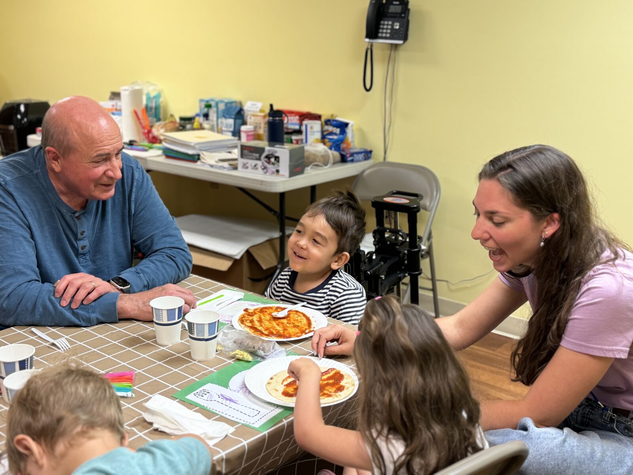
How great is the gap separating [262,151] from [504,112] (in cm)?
123

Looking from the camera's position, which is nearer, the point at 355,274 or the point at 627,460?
the point at 627,460

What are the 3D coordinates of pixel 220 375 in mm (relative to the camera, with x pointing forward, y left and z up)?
(1297, 202, -290)

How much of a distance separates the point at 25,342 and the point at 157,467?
0.66 metres

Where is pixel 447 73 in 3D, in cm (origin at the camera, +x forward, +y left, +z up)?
(319, -68, 85)

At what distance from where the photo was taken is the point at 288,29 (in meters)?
3.66

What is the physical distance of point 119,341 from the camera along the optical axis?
56.8 inches

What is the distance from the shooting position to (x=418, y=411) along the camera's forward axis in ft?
3.44

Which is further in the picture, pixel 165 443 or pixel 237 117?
pixel 237 117

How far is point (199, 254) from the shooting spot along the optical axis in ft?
10.6

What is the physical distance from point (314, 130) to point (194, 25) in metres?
1.27

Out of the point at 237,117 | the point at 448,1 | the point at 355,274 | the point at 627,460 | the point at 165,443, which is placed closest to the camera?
the point at 165,443

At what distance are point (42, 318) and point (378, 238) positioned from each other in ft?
5.18

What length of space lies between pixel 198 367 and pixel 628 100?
239cm

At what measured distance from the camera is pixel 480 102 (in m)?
3.14

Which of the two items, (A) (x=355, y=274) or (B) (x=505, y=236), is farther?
(A) (x=355, y=274)

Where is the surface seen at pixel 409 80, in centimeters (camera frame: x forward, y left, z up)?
(332, -50, 84)

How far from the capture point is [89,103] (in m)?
1.78

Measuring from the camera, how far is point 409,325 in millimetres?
1066

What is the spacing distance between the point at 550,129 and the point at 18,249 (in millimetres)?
2428

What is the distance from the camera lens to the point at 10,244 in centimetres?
161

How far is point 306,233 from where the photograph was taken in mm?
2000

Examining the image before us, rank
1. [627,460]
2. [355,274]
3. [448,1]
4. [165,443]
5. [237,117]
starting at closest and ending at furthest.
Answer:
1. [165,443]
2. [627,460]
3. [355,274]
4. [448,1]
5. [237,117]
